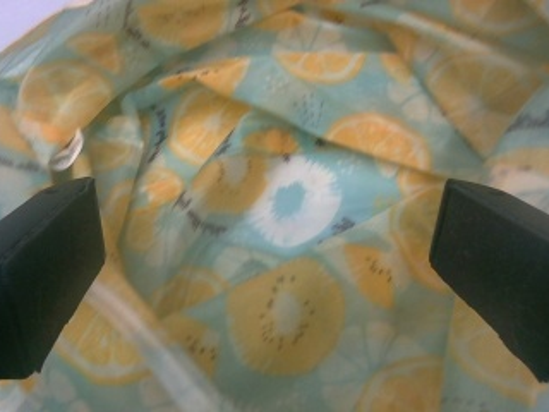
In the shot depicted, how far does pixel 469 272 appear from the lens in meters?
0.087

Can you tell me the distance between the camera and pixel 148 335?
0.367 feet

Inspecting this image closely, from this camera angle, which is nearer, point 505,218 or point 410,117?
point 505,218

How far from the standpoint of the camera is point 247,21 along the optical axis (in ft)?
0.637

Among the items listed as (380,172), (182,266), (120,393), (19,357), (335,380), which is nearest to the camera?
(19,357)

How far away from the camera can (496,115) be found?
0.553 feet

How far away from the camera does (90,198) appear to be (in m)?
0.087

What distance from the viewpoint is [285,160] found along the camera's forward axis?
7.55 inches

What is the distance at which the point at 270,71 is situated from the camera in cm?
17.8

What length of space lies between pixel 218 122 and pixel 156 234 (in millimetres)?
71

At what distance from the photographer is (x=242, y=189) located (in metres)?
0.180

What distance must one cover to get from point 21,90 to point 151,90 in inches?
2.40

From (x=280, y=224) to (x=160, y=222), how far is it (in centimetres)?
5.7

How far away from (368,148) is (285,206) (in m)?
0.048

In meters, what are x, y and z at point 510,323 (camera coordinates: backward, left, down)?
(-0.077, -0.046, 0.023)

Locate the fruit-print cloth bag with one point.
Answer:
(290, 206)

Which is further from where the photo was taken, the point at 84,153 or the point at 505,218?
the point at 84,153

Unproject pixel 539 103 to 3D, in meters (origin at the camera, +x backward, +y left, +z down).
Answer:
(-0.129, -0.086, -0.033)
